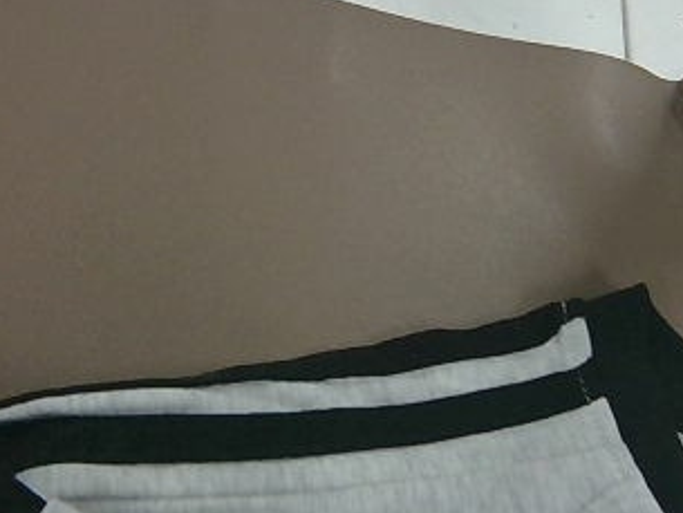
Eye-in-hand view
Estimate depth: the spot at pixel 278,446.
26.3 cm.
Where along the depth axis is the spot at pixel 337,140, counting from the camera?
31.2 cm.
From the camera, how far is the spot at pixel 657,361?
30.0 cm.
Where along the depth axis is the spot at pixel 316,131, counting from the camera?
31.2 cm.
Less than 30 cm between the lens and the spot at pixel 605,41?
No.
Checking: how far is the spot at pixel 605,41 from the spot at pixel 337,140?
25.3 cm.
